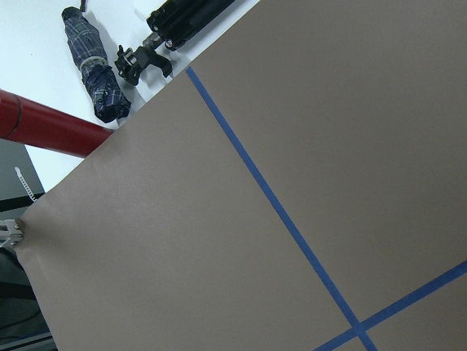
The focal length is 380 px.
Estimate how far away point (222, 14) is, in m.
0.63
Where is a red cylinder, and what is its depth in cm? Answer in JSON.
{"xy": [15, 118], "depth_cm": 50.6}
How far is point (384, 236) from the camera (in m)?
0.42
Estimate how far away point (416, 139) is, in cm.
41.4
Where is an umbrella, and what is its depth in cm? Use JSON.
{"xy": [111, 104], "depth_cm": 64.4}
